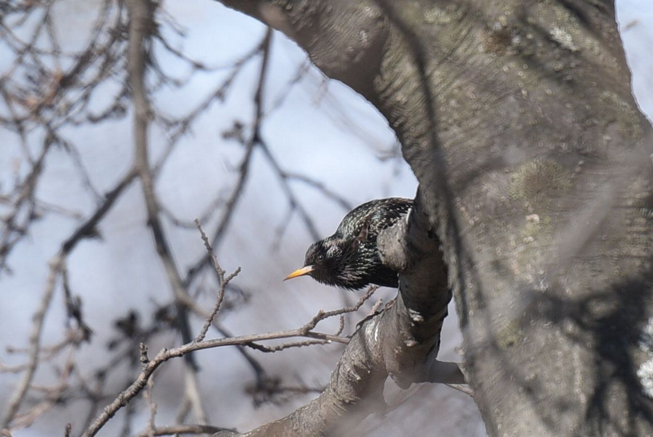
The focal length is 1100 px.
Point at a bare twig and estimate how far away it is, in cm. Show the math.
Location: (220, 281)
Edges: (198, 220), (203, 339)
Span in pixels = √((203 − 198)² + (339 − 220)²) = 119 px
Actual span ≈ 9.5 cm
Depth = focal length × actual span ÷ span in pixels = 1100 × 9.5 ÷ 119 = 87.8 cm
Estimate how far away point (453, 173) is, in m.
0.748
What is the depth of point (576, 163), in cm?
71.6
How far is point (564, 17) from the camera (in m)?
0.749
